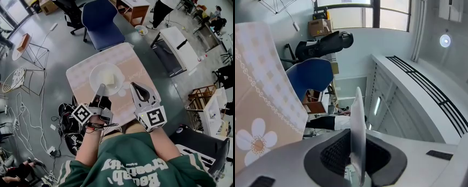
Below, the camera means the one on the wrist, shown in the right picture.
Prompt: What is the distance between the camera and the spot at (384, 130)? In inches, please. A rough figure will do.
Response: The camera is 135 in from the spot at (384, 130).

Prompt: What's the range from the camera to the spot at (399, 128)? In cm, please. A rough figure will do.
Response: Roughly 228 cm from the viewpoint.

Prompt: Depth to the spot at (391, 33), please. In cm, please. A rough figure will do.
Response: I'd estimate 280 cm.

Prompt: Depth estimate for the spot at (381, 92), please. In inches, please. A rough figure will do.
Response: Somewhere near 139 in.

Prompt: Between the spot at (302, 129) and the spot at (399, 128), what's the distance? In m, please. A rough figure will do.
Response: ~2.74 m

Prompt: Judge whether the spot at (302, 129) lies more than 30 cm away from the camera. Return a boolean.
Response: True

